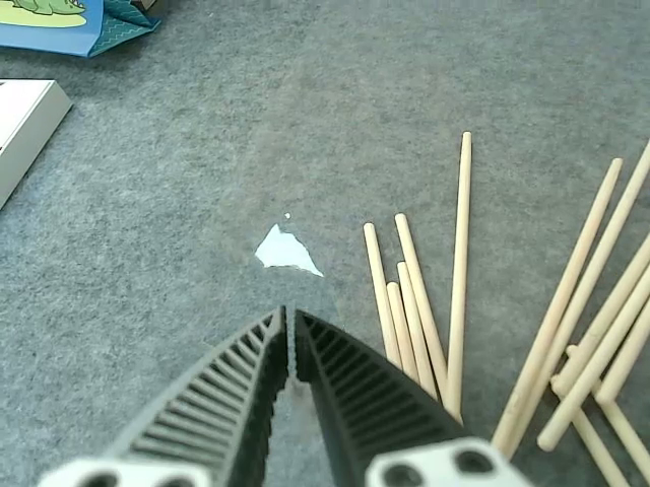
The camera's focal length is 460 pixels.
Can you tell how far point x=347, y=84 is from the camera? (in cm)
It's 30.5 centimeters away.
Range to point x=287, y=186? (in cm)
It's roughly 26.7 centimeters from the lens.
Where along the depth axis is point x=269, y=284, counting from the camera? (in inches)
It's roughly 9.2 inches from the lens.
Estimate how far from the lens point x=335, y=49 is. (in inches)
Estimated at 12.9 inches.
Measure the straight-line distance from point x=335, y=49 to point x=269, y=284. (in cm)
18.9 centimeters or so.
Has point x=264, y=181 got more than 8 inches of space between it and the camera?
Yes.
